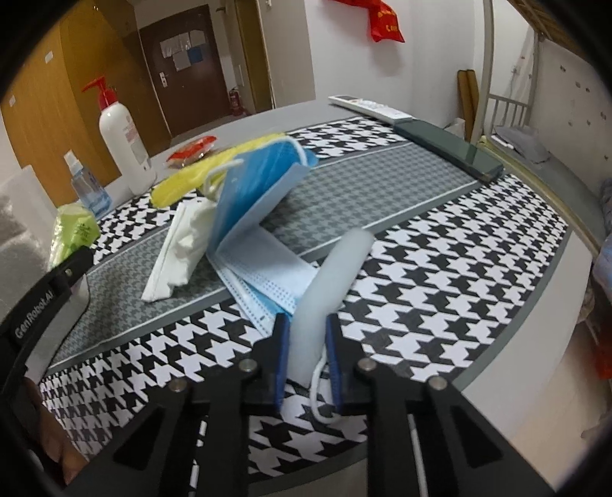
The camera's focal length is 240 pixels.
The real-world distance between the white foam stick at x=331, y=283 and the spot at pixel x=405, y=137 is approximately 27.0 cm.
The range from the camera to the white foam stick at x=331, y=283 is 13.6 cm.
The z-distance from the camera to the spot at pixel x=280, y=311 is 14.0 cm.
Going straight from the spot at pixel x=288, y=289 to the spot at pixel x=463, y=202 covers 18.9 cm.
